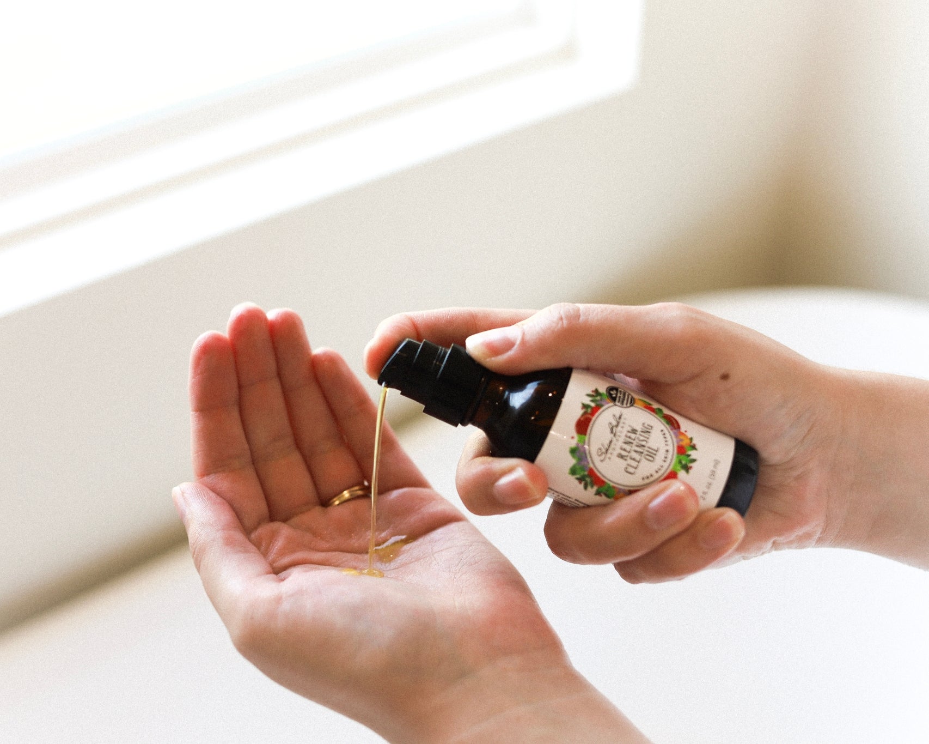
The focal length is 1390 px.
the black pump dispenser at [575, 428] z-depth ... 46.4 centimetres
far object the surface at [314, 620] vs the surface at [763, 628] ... The surface at [763, 628]
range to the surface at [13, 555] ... 63.9 centimetres
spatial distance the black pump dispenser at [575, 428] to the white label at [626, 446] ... 2.0 centimetres
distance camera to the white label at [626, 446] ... 47.0 centimetres
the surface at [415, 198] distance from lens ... 69.7 centimetres
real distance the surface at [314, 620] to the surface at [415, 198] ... 27.9 centimetres
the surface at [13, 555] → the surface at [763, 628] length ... 35.3 centimetres
